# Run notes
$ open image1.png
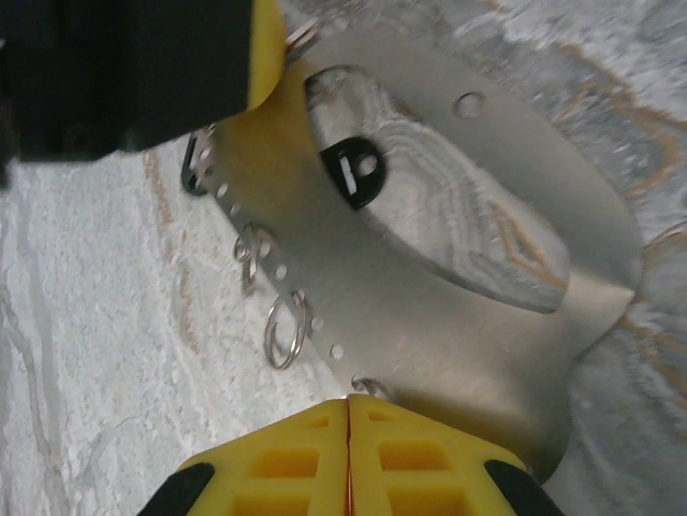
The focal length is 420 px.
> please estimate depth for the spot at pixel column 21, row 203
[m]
0.242 metres
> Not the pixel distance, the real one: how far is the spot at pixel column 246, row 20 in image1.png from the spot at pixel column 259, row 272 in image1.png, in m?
0.074 metres
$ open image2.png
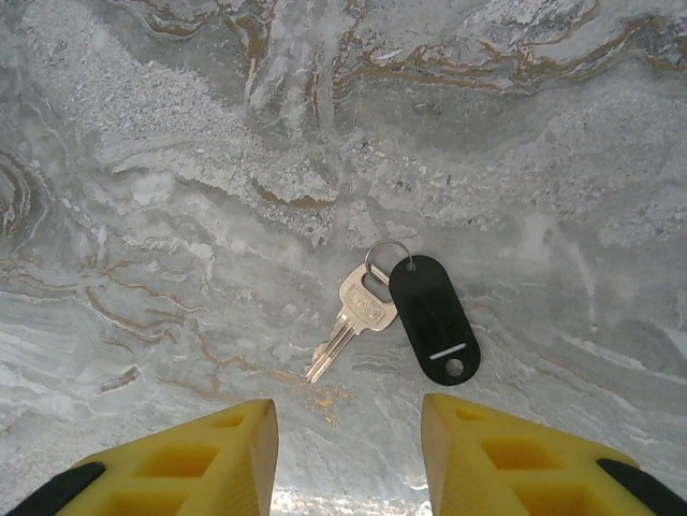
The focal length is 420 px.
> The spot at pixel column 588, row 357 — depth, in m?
0.139 metres
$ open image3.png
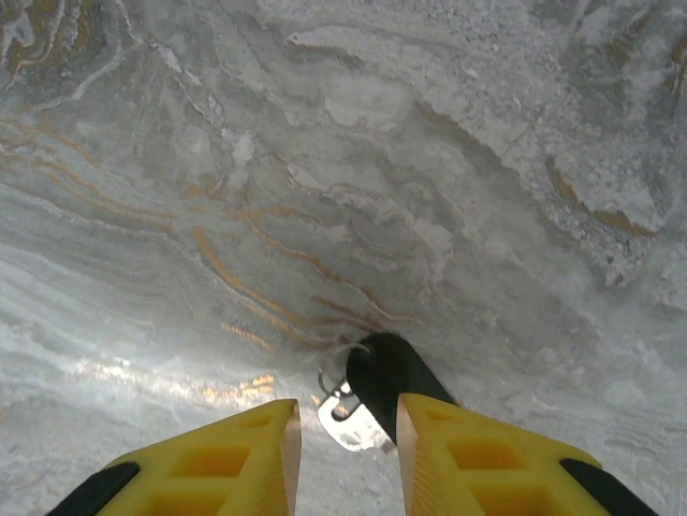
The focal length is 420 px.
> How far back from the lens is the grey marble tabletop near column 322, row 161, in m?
0.120 metres
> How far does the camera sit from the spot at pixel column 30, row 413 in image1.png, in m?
0.196 metres
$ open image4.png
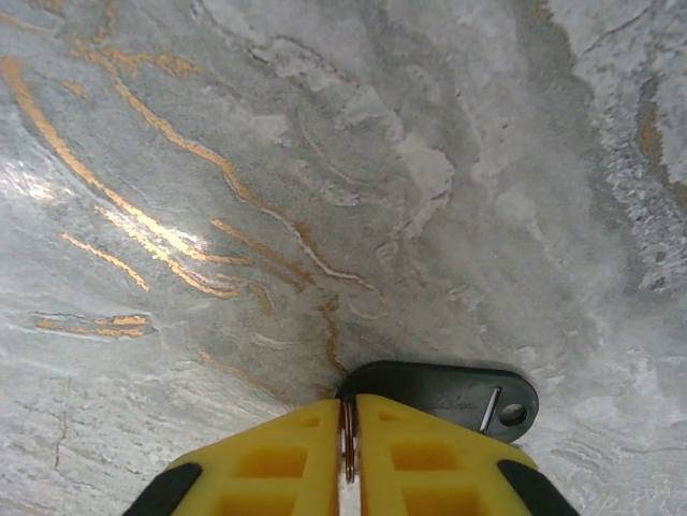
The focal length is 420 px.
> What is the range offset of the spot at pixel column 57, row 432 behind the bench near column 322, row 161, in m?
0.027 metres
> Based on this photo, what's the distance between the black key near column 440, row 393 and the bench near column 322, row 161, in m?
0.059 metres
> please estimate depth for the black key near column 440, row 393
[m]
0.097 metres
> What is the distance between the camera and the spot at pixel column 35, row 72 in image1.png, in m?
0.085 metres
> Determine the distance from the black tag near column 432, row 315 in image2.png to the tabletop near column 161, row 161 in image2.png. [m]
0.146 metres
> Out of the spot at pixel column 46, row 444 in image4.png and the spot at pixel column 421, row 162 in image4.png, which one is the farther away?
the spot at pixel column 46, row 444 in image4.png
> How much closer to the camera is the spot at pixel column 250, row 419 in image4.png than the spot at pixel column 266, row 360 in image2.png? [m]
0.073 metres
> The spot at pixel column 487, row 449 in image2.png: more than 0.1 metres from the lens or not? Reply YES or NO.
NO
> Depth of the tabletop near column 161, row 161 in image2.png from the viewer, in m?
0.201 metres
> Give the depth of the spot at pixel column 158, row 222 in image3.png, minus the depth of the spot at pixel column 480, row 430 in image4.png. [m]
0.020 metres
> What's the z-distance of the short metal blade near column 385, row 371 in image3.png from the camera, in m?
0.125 metres
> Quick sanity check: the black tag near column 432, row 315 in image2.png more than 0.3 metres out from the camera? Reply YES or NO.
NO
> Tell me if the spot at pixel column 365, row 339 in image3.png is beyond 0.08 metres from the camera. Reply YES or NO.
YES
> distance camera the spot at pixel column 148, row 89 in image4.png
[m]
0.068 metres
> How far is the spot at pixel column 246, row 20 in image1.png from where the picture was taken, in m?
0.110 metres
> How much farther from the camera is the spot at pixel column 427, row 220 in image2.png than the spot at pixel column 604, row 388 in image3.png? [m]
0.030 metres
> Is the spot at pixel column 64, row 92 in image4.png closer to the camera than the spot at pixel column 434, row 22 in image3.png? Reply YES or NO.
YES
